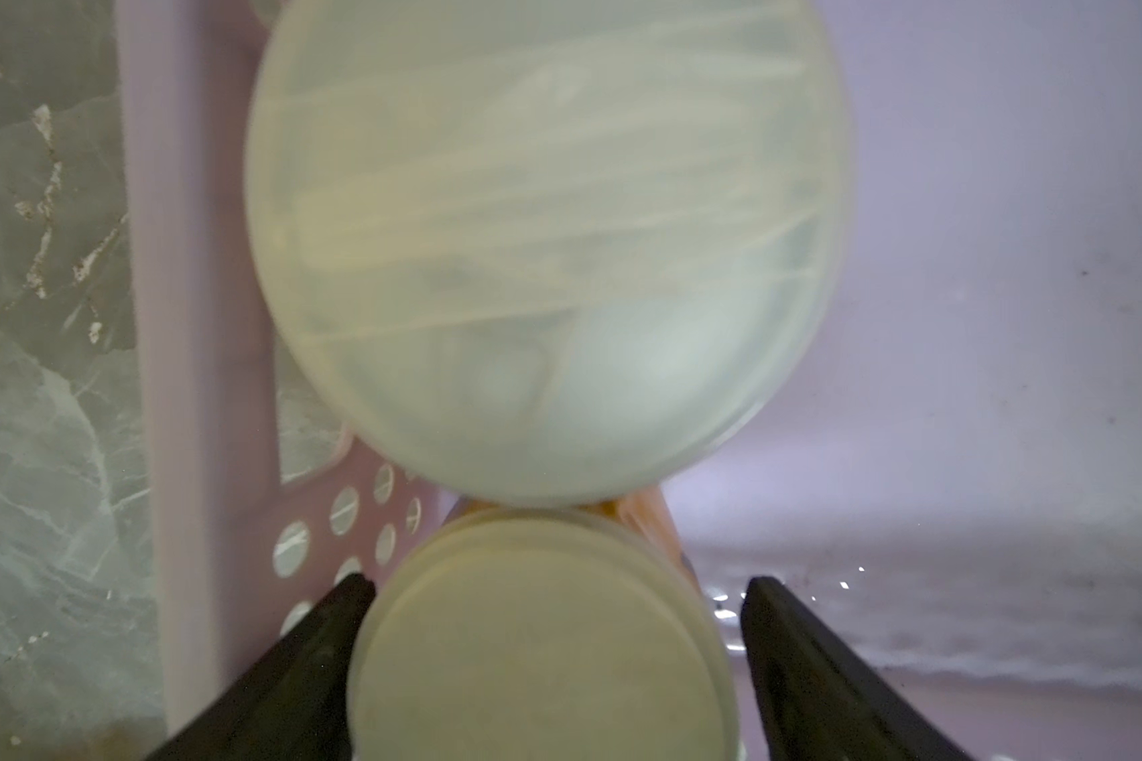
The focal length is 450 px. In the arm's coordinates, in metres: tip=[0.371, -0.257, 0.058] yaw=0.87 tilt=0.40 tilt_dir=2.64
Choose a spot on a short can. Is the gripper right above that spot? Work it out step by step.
Short can: pixel (541, 653)
Going straight down, the gripper lands at: (551, 601)
Error right in the picture ≈ 0.001 m
Error up in the picture ≈ 0.010 m, after correcting for the viewing angle (in raw pixels, the point is below the landing spot)
Picture right, in the arm's axes = (cos(yaw), sin(yaw)) = (cos(0.87), sin(0.87)) = (0.645, 0.764)
Picture up, in the arm's axes = (-sin(yaw), cos(yaw)) = (-0.764, 0.645)
Move = error right × picture right + error up × picture up = 0.001 × (0.645, 0.764) + 0.010 × (-0.764, 0.645) = (-0.007, 0.007) m
Goal = tip + move = (0.371, -0.257) + (-0.007, 0.007) = (0.364, -0.250) m
Length of the move = √((-0.007)² + 0.007²) = 0.010 m
Lined up (within 0.02 m)? 0.010 < 0.02, so yes
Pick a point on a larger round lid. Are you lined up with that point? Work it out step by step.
Larger round lid: pixel (545, 229)
Going straight down, the gripper lands at: (551, 601)
Error right in the picture ≈ 0.002 m
Error up in the picture ≈ 0.067 m
Picture right, in the arm's axes = (cos(yaw), sin(yaw)) = (cos(0.87), sin(0.87)) = (0.645, 0.764)
Picture up, in the arm's axes = (-sin(yaw), cos(yaw)) = (-0.764, 0.645)
Move = error right × picture right + error up × picture up = 0.002 × (0.645, 0.764) + 0.067 × (-0.764, 0.645) = (-0.050, 0.045) m
Goal = tip + move = (0.371, -0.257) + (-0.050, 0.045) = (0.321, -0.212) m
Length of the move = √((-0.050)² + 0.045²) = 0.067 m
Lined up (within 0.02 m)? 0.067 ≥ 0.02, so no
